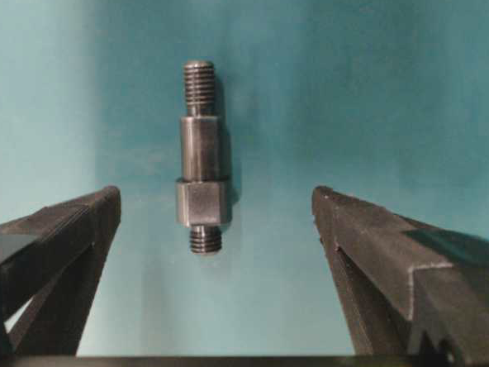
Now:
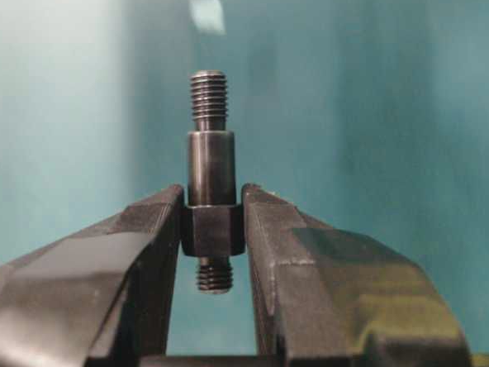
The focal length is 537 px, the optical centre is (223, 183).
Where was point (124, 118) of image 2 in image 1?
[74, 20]
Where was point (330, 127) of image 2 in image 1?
[325, 41]
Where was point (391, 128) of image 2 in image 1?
[396, 44]
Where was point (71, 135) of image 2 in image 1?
[10, 40]
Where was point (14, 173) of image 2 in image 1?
out of view
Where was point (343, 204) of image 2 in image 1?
[329, 135]
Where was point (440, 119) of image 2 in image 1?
[455, 34]
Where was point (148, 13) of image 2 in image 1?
out of view
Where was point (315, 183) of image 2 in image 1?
[300, 109]
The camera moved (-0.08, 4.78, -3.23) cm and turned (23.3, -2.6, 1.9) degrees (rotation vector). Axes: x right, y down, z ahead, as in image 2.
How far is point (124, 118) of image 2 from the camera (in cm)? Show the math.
Same point in image 1: (74, 20)
Lens distortion: small
With the camera's turn undone = (74, 20) rotated by (-23.3, 2.6, -1.9) degrees = (103, 248)
Shift in y = 248 - 118 = 130 px
Pixels from centre = 248 - 183 = 65 px
Depth = (focal length * move down - pixels from centre * move ahead) / shift = (537 * 4.78 - 65 * (-3.23)) / 130 = (2566.86 - (-209.95)) / 130 = 2776.81 / 130 = 21.4 cm
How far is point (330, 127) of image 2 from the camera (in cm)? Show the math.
Same point in image 1: (325, 41)
Lens distortion: small
With the camera's turn undone = (325, 41) rotated by (-23.3, 2.6, -1.9) degrees = (347, 259)
Shift in y = 259 - 127 = 132 px
Pixels from centre = 259 - 183 = 76 px
Depth = (focal length * move down - pixels from centre * move ahead) / shift = (537 * 4.78 - 76 * (-3.23)) / 132 = (2566.86 - (-245.48)) / 132 = 2812.34 / 132 = 21.3 cm
